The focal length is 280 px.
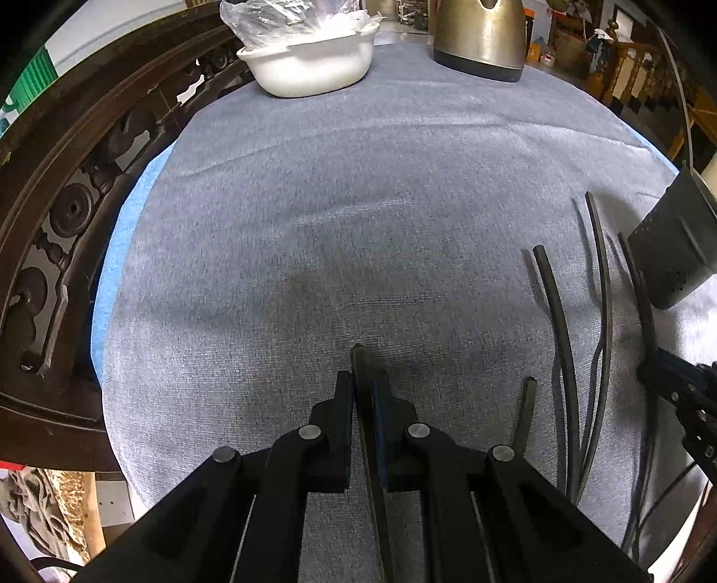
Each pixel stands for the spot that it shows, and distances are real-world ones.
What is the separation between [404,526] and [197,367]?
0.14 meters

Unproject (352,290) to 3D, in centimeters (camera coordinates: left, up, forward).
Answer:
(0.3, 0.9, 14.6)

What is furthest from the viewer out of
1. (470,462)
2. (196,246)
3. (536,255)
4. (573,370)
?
(196,246)

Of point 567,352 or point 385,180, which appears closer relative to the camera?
point 567,352

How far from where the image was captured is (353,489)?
107 millimetres

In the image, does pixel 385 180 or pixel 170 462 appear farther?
pixel 385 180

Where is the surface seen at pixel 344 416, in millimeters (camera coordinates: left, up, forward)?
(5, -37, 89)

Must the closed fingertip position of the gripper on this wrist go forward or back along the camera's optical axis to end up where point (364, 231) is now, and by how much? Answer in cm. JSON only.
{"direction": "forward", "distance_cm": 3.0}

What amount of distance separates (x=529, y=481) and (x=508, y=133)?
0.28m

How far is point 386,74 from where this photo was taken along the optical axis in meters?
0.27

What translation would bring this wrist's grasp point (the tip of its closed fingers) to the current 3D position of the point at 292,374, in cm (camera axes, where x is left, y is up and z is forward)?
(3.2, 0.2, 0.0)

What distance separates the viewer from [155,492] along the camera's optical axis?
0.347 feet

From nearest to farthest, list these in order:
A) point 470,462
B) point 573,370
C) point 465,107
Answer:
point 470,462
point 573,370
point 465,107

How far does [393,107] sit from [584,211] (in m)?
0.20

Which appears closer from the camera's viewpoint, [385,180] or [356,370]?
[356,370]

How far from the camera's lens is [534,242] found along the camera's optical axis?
0.15m

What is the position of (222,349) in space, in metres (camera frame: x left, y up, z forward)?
(0.075, -0.023, 0.139)

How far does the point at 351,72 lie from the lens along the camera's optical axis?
0.24 m

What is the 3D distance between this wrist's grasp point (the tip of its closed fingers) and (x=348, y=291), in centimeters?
4.6

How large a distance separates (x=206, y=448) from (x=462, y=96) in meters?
0.40

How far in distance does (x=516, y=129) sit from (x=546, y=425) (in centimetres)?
26.8

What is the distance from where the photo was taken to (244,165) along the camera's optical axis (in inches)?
7.99

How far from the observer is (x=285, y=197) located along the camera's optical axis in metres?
0.18

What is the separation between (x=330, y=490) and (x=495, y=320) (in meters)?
0.11

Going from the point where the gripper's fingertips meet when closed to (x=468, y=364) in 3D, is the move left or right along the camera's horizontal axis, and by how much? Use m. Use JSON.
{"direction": "right", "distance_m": 0.054}

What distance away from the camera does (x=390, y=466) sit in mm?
70

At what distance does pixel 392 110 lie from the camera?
0.727 ft
